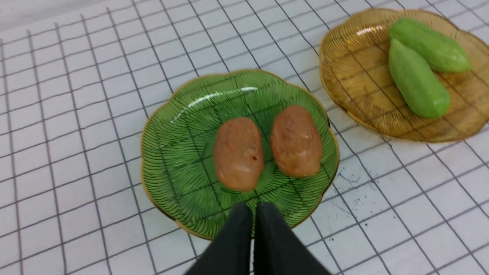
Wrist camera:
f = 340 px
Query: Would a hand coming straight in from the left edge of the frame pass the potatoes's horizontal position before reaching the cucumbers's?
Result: Yes.
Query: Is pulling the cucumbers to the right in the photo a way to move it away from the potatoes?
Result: Yes.
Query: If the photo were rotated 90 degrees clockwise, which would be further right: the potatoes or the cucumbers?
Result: The cucumbers.
